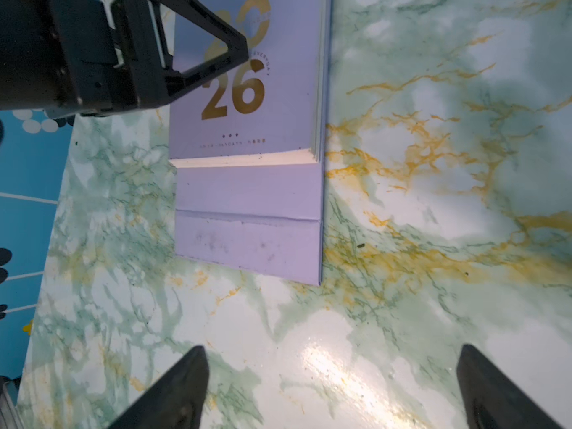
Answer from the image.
Prompt: What's the distance to the loose calendar @ (x=251, y=198) from the camera position? Reply in plain English.
Response: The scene depth at the loose calendar @ (x=251, y=198) is 21.6 cm.

Prompt: Please tell me the depth of point (x=280, y=41) as seen from the camera. Reply in plain English.
Response: The estimated depth of point (x=280, y=41) from the camera is 19.0 cm.

Prompt: Is it the case that point (x=141, y=334) lies farther from the camera than point (x=40, y=176)?
Response: nope

Prompt: Tell me the distance between the camera and point (x=449, y=192). Reply in plain English.
Response: Point (x=449, y=192) sits 13.7 cm from the camera.

Prompt: Which has the larger distance to the camera, point (x=474, y=140) or point (x=44, y=265)? Reply in plain English.
Response: Of point (x=474, y=140) and point (x=44, y=265), the more distant from the viewpoint is point (x=44, y=265).

Prompt: Give the 3D distance separating point (x=44, y=265) and the loose calendar @ (x=251, y=198). Reply in plain English.
Response: Point (x=44, y=265) and the loose calendar @ (x=251, y=198) sit about 44.3 cm from each other.

